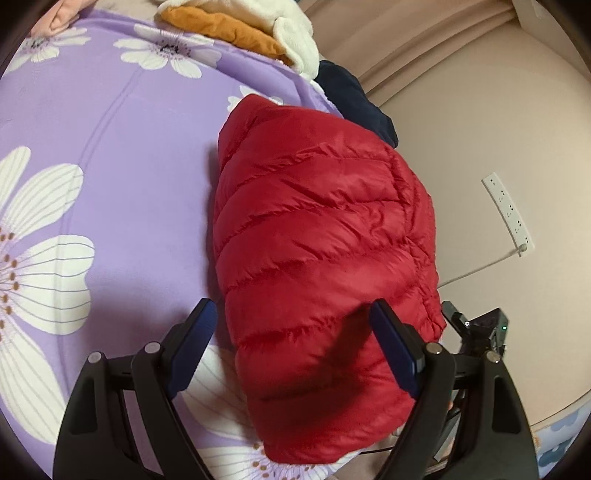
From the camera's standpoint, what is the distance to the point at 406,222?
14.8 centimetres

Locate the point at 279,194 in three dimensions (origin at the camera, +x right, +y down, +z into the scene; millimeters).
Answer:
(-9, -32, 141)

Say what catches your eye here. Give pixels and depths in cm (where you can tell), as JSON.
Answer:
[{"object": "white power strip", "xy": [508, 214]}, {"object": "orange garment", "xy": [221, 29]}, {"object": "red quilted puffer jacket", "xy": [317, 258], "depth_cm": 12.7}, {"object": "dark navy garment", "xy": [354, 96], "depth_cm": 56.5}, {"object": "white fleece", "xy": [291, 33]}, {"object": "purple flowered bedspread", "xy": [140, 166], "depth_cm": 18.4}]

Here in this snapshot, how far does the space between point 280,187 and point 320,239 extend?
0.043 meters

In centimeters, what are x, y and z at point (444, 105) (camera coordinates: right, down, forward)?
(98.7, -92.0, 106.1)

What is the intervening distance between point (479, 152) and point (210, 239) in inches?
57.24

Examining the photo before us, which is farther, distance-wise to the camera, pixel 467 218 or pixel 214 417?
pixel 467 218

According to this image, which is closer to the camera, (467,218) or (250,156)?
(250,156)

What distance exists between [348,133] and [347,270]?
102 millimetres

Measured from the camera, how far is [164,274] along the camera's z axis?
0.164 meters

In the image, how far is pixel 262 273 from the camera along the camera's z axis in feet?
0.439

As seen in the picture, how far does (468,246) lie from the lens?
0.948 metres

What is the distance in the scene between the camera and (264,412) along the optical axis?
4.60 inches

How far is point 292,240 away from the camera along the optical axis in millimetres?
130

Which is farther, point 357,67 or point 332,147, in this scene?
point 357,67

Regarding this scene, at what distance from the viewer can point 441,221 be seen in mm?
1070

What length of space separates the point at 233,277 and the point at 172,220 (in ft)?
0.316

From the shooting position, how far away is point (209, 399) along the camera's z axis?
145 millimetres
